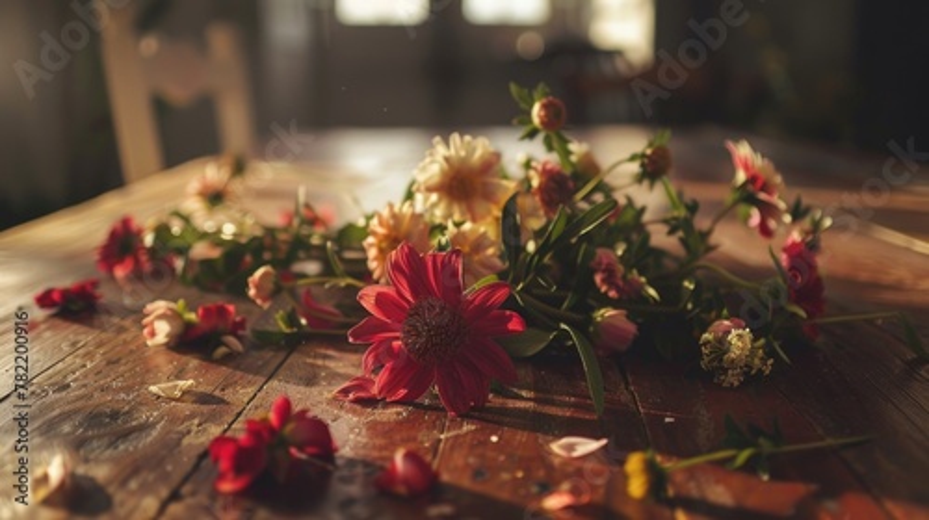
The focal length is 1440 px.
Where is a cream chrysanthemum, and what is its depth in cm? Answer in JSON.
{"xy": [461, 181], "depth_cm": 81.0}
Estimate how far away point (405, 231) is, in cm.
79.6
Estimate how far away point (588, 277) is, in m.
0.791
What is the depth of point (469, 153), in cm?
81.3
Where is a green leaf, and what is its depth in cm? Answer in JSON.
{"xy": [589, 366], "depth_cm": 69.0}
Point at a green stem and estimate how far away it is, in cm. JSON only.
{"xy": [855, 318], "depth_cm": 81.2}
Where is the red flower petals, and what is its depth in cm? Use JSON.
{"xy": [270, 448], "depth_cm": 62.6}
